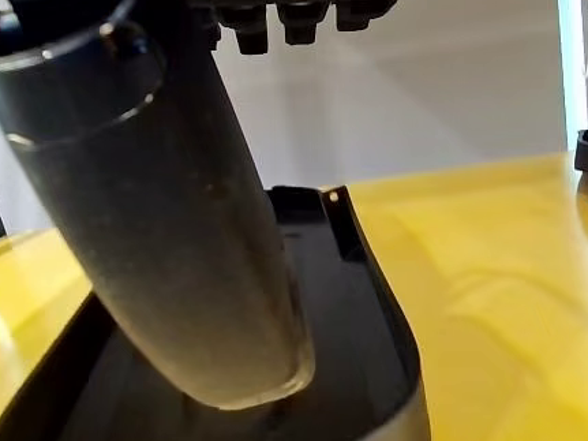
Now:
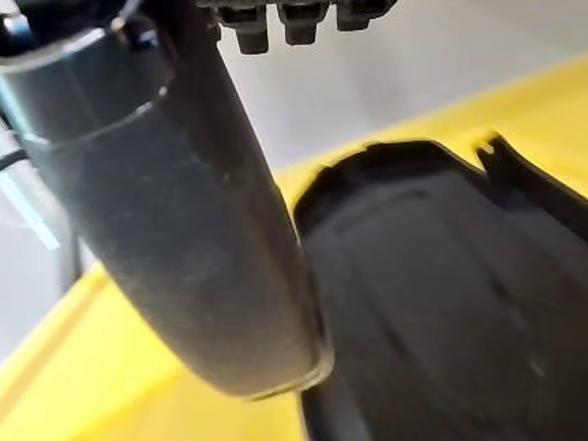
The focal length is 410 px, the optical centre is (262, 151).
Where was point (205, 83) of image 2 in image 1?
on the gripper
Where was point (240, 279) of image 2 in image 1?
on the gripper
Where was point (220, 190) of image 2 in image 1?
on the gripper
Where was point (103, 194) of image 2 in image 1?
on the gripper
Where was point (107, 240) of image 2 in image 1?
on the gripper
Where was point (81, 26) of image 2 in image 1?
on the gripper
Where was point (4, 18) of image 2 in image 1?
on the gripper
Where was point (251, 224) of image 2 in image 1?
on the gripper
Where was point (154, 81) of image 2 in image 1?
on the gripper
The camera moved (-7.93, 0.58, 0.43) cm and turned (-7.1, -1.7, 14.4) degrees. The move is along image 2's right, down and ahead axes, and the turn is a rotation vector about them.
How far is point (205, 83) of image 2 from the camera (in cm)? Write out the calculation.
Match in image 1: it moves with the camera, so can't triangulate
Estimated depth ≈ 6.3 cm
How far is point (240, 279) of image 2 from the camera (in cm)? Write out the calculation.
Match in image 1: it moves with the camera, so can't triangulate
Estimated depth ≈ 7.3 cm
